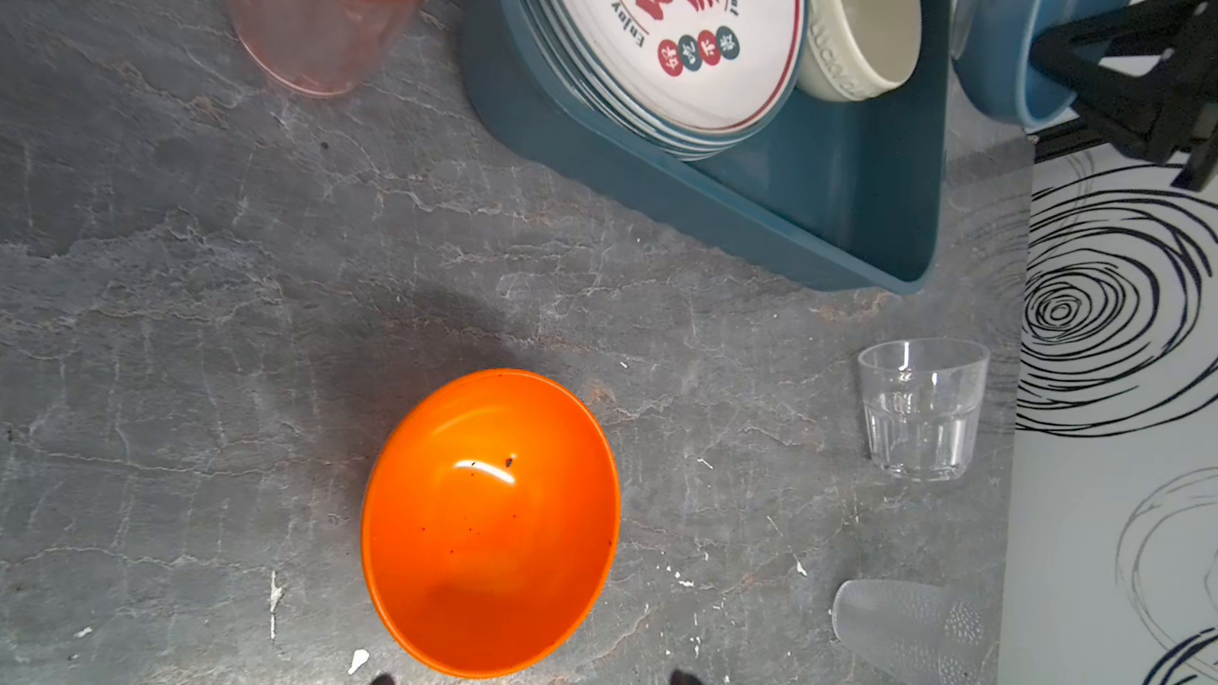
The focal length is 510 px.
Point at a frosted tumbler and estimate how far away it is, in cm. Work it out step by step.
Location: (912, 627)
Endpoints: (893, 676), (926, 585)
Apparent span = √((926 - 893)² + (676 - 585)²) = 97 px
Actual span ≈ 6.7 cm
Distance = focal length · actual span / apparent span = 510 · 6.7 / 97 = 35.2 cm
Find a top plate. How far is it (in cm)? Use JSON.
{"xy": [683, 8], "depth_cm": 28.8}
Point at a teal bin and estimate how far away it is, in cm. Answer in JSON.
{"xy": [821, 199], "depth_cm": 40.5}
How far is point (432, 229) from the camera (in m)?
0.245
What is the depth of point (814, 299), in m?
0.406
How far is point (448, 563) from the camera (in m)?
0.225
